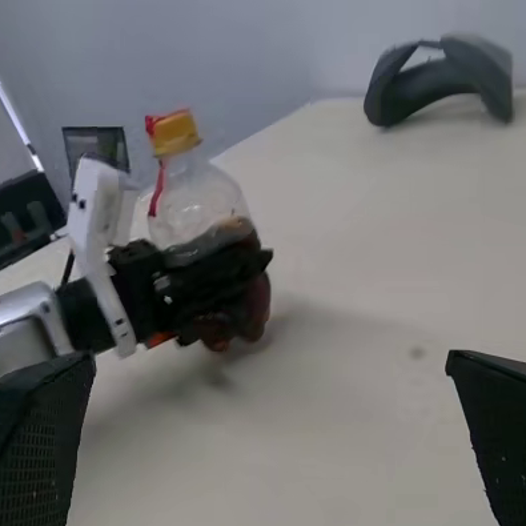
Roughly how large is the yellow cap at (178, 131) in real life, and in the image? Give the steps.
Physical size ≈ 3.0 cm
Edges: (149, 137), (196, 128)
Size in the image = sqrt((196 - 149)^2 + (137 - 128)^2) = 48 px
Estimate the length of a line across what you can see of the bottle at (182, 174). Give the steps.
Physical size ≈ 8.8 cm
Edges: (163, 116), (208, 251)
Size in the image = sqrt((208 - 163)^2 + (251 - 116)^2) = 142 px
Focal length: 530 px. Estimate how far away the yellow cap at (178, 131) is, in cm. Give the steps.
Depth = focal length * physical size / size in the image = 530 * 3.0 / 48 = 33.1 cm
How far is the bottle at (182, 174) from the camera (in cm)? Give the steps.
Depth = focal length * physical size / size in the image = 530 * 8.8 / 142 = 32.8 cm
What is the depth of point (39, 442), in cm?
7.2
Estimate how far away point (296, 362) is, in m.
0.350
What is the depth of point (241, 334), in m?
0.363
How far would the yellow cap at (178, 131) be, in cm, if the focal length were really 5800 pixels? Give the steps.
Depth = focal length * physical size / size in the image = 5800 * 3.0 / 48 = 362.5 cm
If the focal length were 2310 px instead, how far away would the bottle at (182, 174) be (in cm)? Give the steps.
Depth = focal length * physical size / size in the image = 2310 * 8.8 / 142 = 143.2 cm
